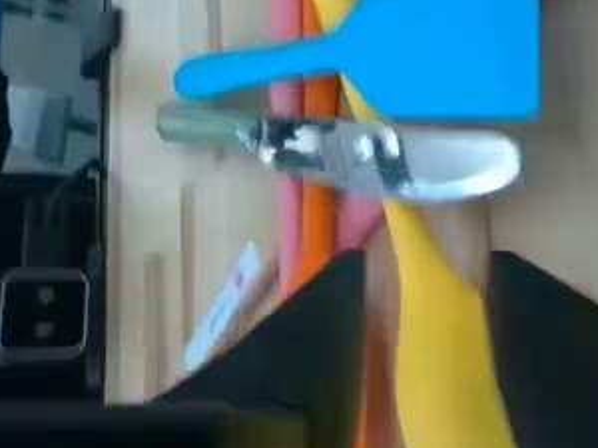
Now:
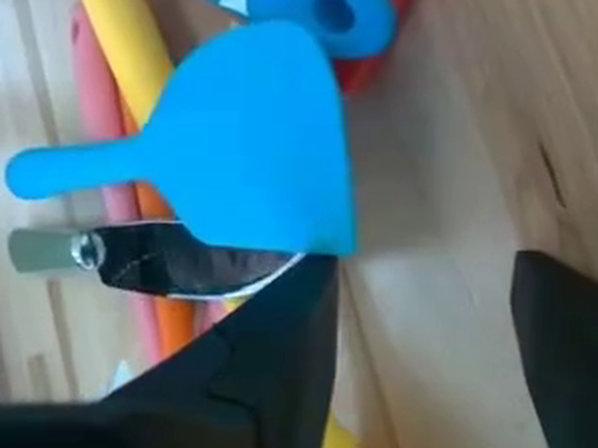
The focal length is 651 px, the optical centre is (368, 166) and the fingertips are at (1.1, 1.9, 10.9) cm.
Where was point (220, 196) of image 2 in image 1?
[407, 75]
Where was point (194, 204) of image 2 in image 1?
[379, 82]
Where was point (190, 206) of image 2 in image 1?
[374, 84]
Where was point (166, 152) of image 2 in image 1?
[358, 44]
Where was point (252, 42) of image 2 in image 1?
out of view
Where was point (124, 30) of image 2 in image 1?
out of view
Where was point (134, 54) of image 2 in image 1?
out of view
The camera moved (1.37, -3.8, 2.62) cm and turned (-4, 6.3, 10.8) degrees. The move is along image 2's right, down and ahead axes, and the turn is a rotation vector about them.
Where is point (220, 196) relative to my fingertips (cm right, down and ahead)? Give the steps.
Same point in image 1: (407, 75)
Lens distortion: small
With the camera's turn undone = (407, 75) rotated by (4, -6.3, -10.8) degrees = (313, 29)
Disparity in y = 29 − 196 = -167 px
Pixels from centre = 29 − 166 = -137 px
Depth = (focal length × move down − pixels from centre × move ahead) ÷ disparity = (651 × (-3.8) − (-137) × 2.62) ÷ (-167) = (-2473.8 − (-358.94)) ÷ (-167) = -2114.86 ÷ (-167) = 12.7 cm
Right of the camera = (x − centre x) × depth ÷ focal length = (220 − 368) × 12.7 ÷ 651 = -2.9 cm
Down from the camera = (y − centre y) × depth ÷ focal length = (196 − 166) × 12.7 ÷ 651 = 0.6 cm
From the fingertips = (right, down, depth) − fingertips = (-2.9, 0.6, 12.7) − (1.1, 1.9, 10.9) = (-4.0, -1.3, 1.8) cm
Between the fingers? no
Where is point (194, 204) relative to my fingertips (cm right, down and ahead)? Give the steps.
Same point in image 1: (379, 82)
Lens distortion: small
With the camera's turn undone = (379, 82) rotated by (4, -6.3, -10.8) degrees = (287, 41)
Disparity in y = 41 − 204 = -163 px
Pixels from centre = 41 − 166 = -125 px
Depth = (focal length × move down − pixels from centre × move ahead) ÷ disparity = (651 × (-3.8) − (-125) × 2.62) ÷ (-163) = (-2473.8 − (-327.5)) ÷ (-163) = -2146.3 ÷ (-163) = 13.2 cm
Right of the camera = (x − centre x) × depth ÷ focal length = (194 − 368) × 13.2 ÷ 651 = -3.5 cm
Down from the camera = (y − centre y) × depth ÷ focal length = (204 − 166) × 13.2 ÷ 651 = 0.8 cm
From the fingertips = (right, down, depth) − fingertips = (-3.5, 0.8, 13.2) − (1.1, 1.9, 10.9) = (-4.6, -1.1, 2.3) cm
Between the fingers? no
